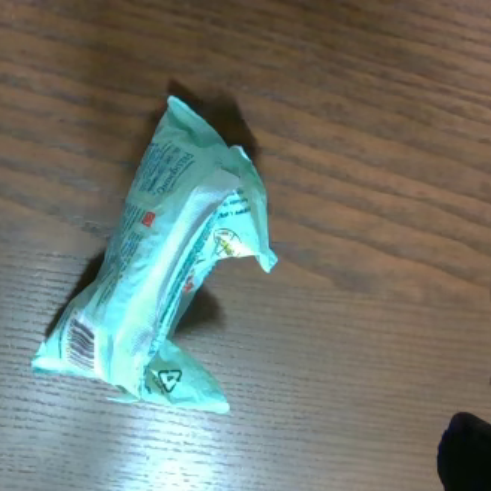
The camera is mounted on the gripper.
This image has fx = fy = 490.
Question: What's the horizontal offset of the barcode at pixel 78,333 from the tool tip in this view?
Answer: Maybe 5 cm to the left.

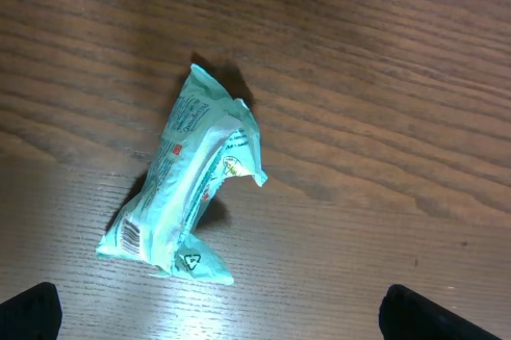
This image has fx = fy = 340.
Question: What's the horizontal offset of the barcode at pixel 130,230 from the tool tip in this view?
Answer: Maybe 5 cm to the left.

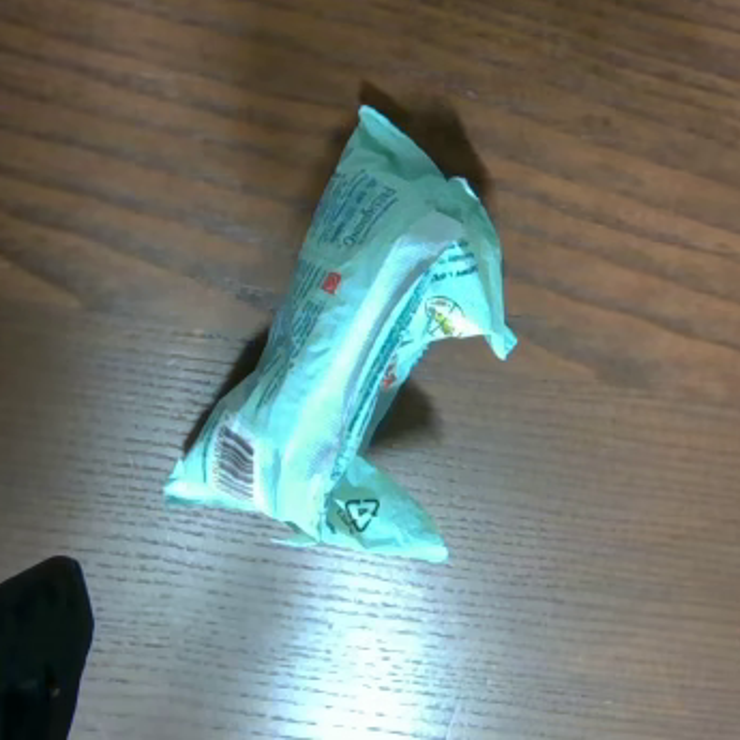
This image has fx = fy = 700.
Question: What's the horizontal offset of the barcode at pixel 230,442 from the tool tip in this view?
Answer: Maybe 5 cm to the left.

